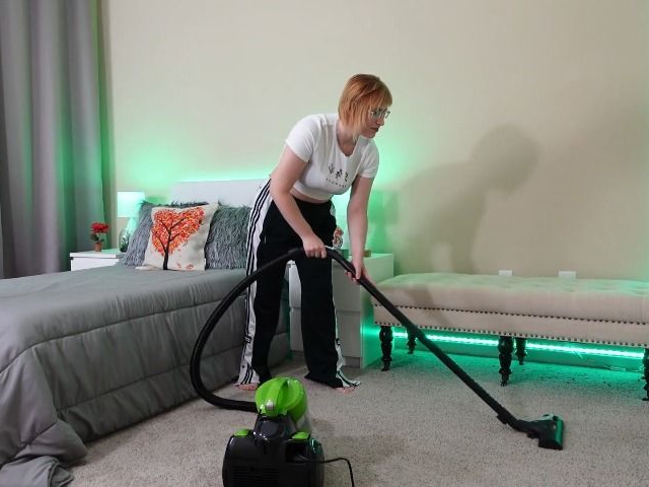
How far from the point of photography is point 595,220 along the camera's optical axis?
2.94 meters

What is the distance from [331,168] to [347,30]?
141 centimetres

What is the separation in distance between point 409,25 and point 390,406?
208 centimetres

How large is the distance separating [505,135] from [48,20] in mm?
3049

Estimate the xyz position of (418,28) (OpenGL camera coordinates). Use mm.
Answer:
(512, 1173, -3271)

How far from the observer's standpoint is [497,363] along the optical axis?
118 inches

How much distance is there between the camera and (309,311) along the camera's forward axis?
2.59 m

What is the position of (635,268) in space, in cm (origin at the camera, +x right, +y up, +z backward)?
(147, -12, -287)

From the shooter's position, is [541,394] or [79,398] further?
[541,394]

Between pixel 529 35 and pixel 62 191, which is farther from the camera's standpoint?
pixel 62 191

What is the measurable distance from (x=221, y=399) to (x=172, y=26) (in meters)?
2.79

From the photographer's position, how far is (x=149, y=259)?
9.95 feet

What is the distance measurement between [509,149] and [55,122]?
2900mm

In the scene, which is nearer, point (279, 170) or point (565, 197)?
point (279, 170)

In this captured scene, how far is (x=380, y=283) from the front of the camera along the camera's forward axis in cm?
287

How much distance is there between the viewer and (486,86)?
313 centimetres

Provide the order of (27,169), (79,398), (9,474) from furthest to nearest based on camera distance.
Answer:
(27,169), (79,398), (9,474)

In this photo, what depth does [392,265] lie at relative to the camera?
3322mm

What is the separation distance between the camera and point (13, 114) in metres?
3.72

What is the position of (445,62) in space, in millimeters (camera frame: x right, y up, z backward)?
(649, 971, -3215)

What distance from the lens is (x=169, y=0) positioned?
4.02 m

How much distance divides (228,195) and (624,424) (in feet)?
7.80

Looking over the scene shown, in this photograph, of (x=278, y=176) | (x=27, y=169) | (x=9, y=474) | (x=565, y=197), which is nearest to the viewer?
(x=9, y=474)
